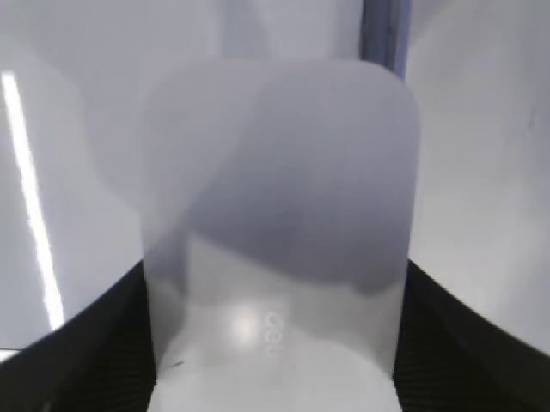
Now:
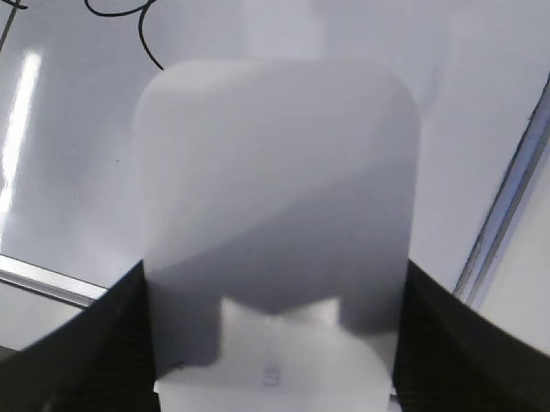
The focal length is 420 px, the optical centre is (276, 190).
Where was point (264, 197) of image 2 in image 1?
out of view
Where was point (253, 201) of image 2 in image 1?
out of view
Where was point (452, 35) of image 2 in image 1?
out of view
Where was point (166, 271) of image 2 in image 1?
moved
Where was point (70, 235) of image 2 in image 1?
out of view
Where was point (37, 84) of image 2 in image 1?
out of view
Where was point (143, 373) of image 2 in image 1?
on the gripper
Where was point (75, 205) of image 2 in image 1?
out of view
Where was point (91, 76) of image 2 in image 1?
out of view
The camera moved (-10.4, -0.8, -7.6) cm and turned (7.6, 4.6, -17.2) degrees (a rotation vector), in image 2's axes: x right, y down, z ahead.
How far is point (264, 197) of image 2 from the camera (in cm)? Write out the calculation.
In image 1: out of view, so can't triangulate
Estimated depth ≈ 9.2 cm
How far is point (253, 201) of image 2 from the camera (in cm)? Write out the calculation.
In image 1: out of view, so can't triangulate
Estimated depth ≈ 9.2 cm
